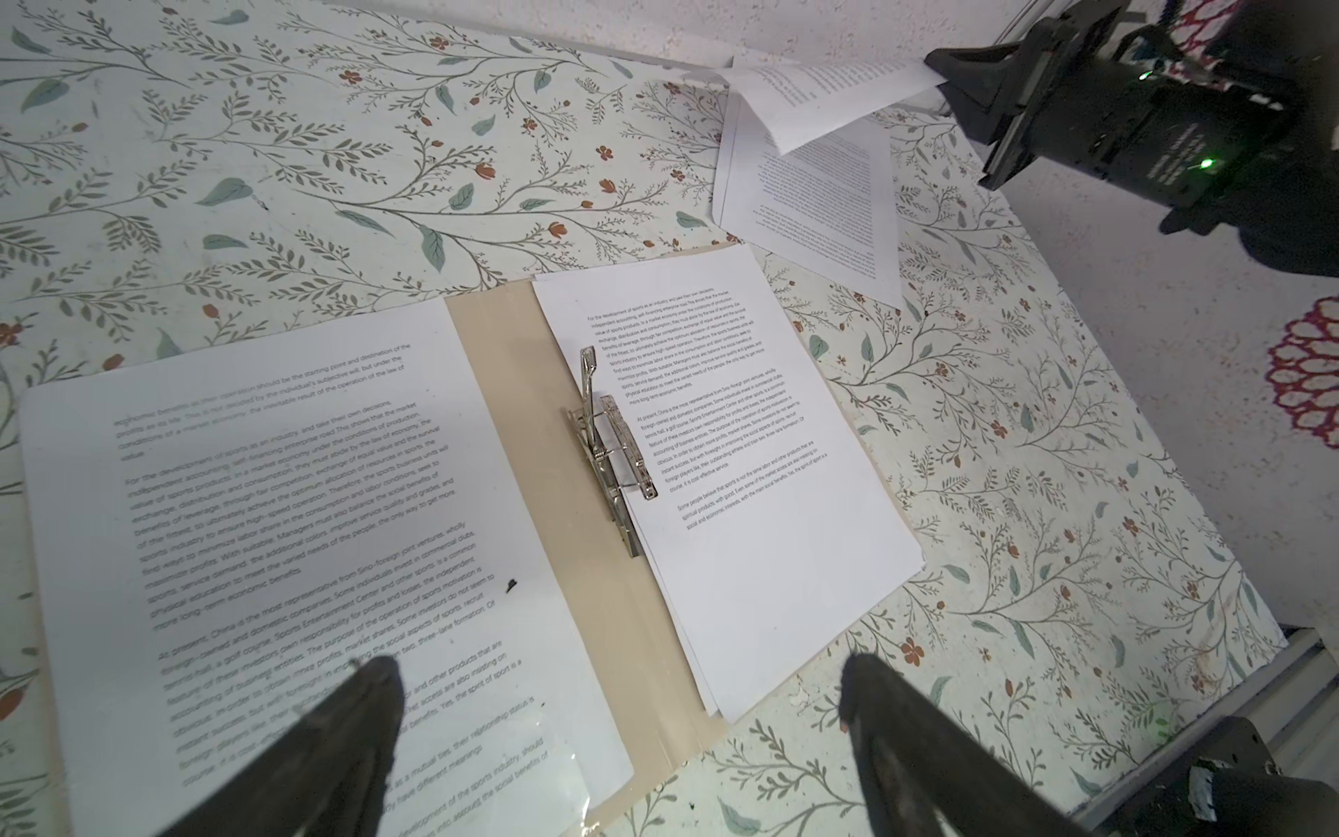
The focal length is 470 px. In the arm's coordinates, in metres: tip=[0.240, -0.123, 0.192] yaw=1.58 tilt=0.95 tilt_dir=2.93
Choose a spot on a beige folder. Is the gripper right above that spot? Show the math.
Beige folder: pixel (527, 385)
Spot straight below the gripper: (526, 669)
Error right in the picture ≈ -0.014 m
Error up in the picture ≈ 0.161 m
Picture right, in the arm's axes = (cos(yaw), sin(yaw)) = (cos(1.58), sin(1.58)) = (-0.009, 1.000)
Picture up, in the arm's axes = (-sin(yaw), cos(yaw)) = (-1.000, -0.009)
Move = error right * picture right + error up * picture up = -0.014 * (-0.009, 1.000) + 0.161 * (-1.000, -0.009) = (-0.161, -0.015) m
Goal = tip + move = (0.240, -0.123) + (-0.161, -0.015) = (0.079, -0.138) m
Distance to move = sqrt((-0.161)^2 + (-0.015)^2) = 0.162 m
Lined up (within 0.02 m)? 0.162 >= 0.02, so no
